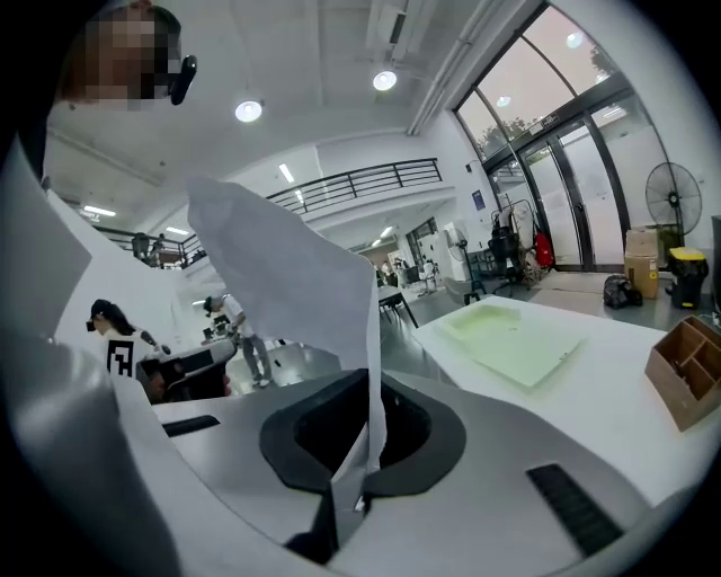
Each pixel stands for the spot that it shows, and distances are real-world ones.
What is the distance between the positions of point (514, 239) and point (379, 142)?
421.2cm

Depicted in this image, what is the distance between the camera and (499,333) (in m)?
0.557

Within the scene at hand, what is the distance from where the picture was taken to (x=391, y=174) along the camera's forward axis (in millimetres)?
3990

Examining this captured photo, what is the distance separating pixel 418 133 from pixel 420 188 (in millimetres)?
2141

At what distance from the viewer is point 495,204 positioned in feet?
10.296

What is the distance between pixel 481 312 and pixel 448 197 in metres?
4.438

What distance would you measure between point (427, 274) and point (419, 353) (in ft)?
15.490

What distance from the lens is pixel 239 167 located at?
324.5 centimetres

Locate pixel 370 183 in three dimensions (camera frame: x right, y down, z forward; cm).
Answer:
(-1.0, -269.5, 395.2)

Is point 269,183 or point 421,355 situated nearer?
point 421,355

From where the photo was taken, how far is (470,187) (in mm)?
3414

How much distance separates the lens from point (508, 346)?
0.464 metres

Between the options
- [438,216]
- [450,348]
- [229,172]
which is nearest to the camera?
[450,348]

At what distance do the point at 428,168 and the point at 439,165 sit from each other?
0.351 meters

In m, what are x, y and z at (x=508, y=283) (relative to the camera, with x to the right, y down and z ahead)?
(2.560, -0.099, 2.665)

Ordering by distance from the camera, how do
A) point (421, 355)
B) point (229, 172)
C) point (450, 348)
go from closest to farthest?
point (450, 348) < point (421, 355) < point (229, 172)

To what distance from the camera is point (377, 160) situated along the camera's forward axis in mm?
3918

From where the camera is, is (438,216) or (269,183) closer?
(269,183)

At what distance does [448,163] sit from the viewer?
369.2cm

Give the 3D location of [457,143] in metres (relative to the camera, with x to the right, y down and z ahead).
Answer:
(2.095, -3.481, 3.089)

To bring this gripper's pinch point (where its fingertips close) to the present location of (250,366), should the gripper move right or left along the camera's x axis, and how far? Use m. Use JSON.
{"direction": "left", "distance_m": 1.842}

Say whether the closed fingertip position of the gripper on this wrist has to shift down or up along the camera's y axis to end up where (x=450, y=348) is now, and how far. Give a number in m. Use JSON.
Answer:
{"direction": "down", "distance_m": 0.182}

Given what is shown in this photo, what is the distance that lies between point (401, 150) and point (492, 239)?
3.666 metres

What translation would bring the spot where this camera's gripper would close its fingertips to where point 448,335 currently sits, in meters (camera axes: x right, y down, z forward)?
(0.330, 0.139, 0.550)

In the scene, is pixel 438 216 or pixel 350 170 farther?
pixel 438 216

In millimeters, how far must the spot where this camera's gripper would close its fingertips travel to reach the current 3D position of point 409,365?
1942

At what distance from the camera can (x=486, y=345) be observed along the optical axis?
0.523 meters
